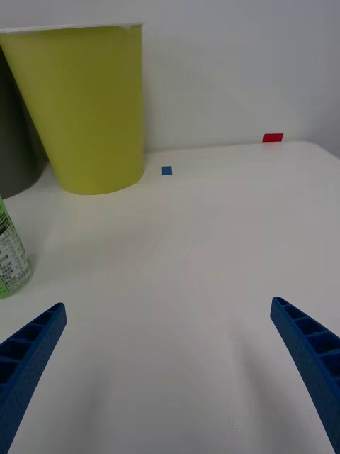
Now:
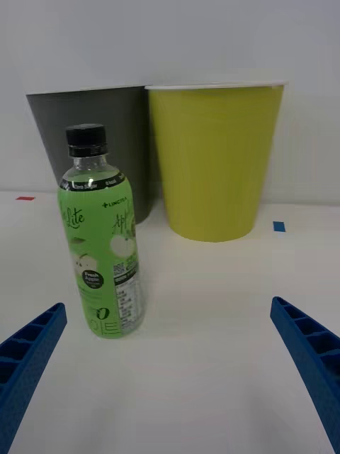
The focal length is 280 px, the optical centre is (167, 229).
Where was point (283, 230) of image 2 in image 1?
[171, 173]
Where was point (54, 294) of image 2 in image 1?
out of view
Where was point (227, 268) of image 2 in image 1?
[116, 214]
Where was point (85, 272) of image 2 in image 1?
out of view
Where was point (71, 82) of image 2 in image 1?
out of view
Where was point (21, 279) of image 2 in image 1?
out of view
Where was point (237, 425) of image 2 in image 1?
[120, 337]
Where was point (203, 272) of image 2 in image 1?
[93, 222]
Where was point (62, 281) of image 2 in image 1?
out of view
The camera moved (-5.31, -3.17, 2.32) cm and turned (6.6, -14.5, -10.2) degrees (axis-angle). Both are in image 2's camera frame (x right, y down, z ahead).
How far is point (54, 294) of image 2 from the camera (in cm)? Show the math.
Same point in image 1: out of view, so can't triangulate
Depth ≈ 35.4 cm
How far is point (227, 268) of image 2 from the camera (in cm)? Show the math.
Same point in image 1: (116, 214)
Lens distortion: small
With the camera's turn undone = (116, 214) rotated by (-6.6, 14.5, 10.2) degrees = (188, 244)
Shift in x = 188 − 227 = -39 px
Pixels from centre = 188 − 167 = 21 px
Depth = (focal length × move right − pixels from centre × move ahead) / shift = (280 × (-5.31) − 21 × 2.32) / (-39) = (-1486.8 − 48.72) / (-39) = -1535.52 / (-39) = 39.4 cm
